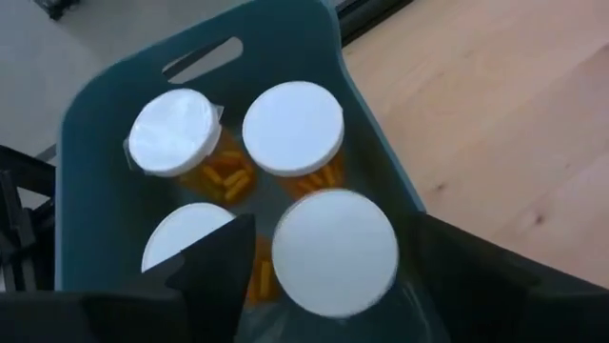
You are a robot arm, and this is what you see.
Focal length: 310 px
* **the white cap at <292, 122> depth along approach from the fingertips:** 3.4 cm
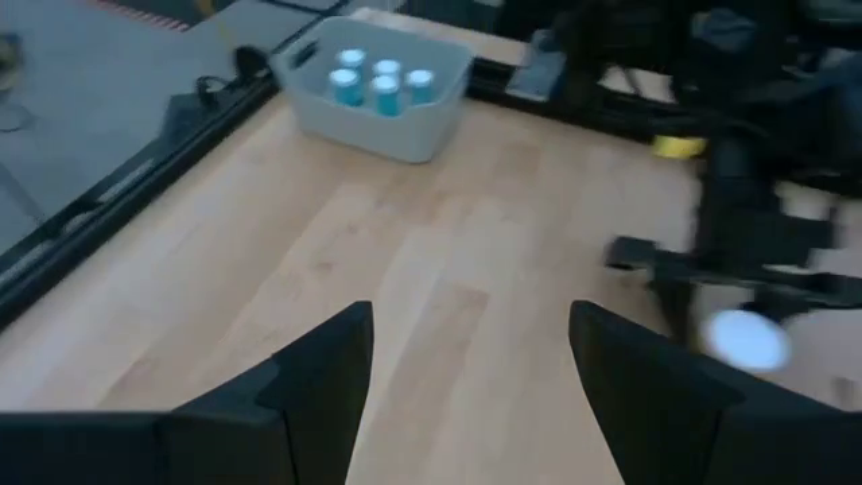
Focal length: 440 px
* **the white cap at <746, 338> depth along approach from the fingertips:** 15.7 cm
